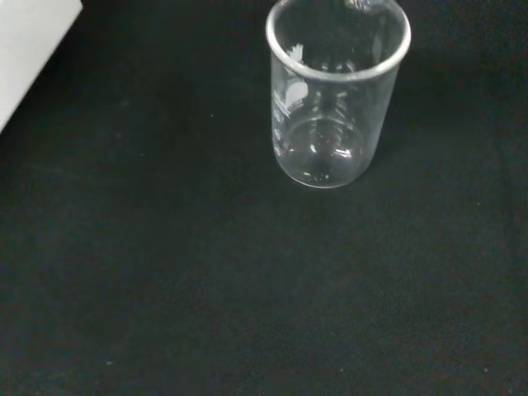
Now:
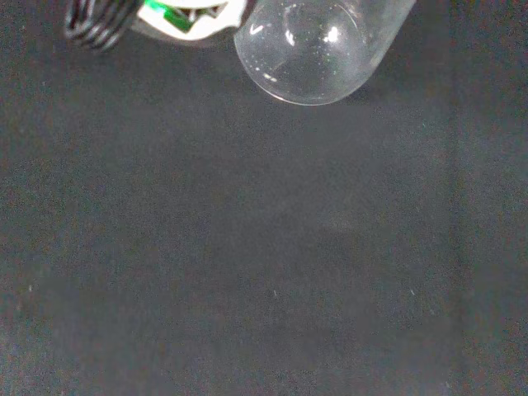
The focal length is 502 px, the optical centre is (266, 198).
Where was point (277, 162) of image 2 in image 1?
[338, 237]
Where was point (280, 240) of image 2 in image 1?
[346, 311]
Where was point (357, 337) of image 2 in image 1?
out of view
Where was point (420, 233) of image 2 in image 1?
[486, 304]
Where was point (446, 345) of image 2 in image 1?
out of view
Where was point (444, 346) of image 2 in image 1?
out of view
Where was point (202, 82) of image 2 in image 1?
[268, 171]
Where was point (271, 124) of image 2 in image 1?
[331, 204]
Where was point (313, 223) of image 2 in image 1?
[376, 294]
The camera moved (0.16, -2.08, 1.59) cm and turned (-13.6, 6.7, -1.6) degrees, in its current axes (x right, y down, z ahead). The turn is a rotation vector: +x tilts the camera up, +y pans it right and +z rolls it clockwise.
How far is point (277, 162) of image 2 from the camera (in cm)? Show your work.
Match in image 1: (338, 237)
Lens distortion: small
With the camera's turn undone = (338, 237) rotated by (13.6, -6.7, 1.6) degrees = (280, 118)
Shift in y = 118 − 162 = -44 px
Pixels from centre = 118 − 198 = -80 px
Depth = (focal length × move down − pixels from centre × move ahead) ÷ shift = (502 × (-2.08) − (-80) × 1.59) ÷ (-44) = (-1044.16 − (-127.2)) ÷ (-44) = -916.96 ÷ (-44) = 20.8 cm
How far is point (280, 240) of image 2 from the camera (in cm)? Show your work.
Match in image 1: (346, 311)
Lens distortion: small
With the camera's turn undone = (346, 311) rotated by (13.6, -6.7, 1.6) degrees = (284, 191)
Shift in y = 191 − 240 = -49 px
Pixels from centre = 191 − 198 = -7 px
Depth = (focal length × move down − pixels from centre × move ahead) ÷ shift = (502 × (-2.08) − (-7) × 1.59) ÷ (-49) = (-1044.16 − (-11.13)) ÷ (-49) = -1033.03 ÷ (-49) = 21.1 cm
